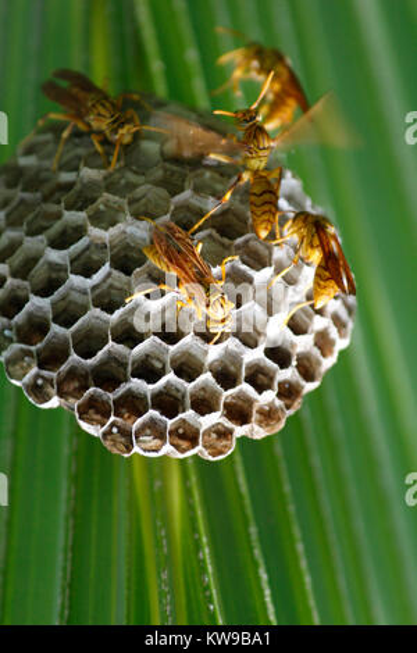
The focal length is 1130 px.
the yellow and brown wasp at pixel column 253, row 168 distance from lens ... 0.139 m.
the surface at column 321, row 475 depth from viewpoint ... 0.146 m.
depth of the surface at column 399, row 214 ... 0.137 m.
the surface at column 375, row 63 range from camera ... 0.141 m.
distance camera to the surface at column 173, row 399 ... 0.133 m.
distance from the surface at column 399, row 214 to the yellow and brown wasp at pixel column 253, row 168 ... 0.019 m.
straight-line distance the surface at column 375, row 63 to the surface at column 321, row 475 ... 0.053 m.
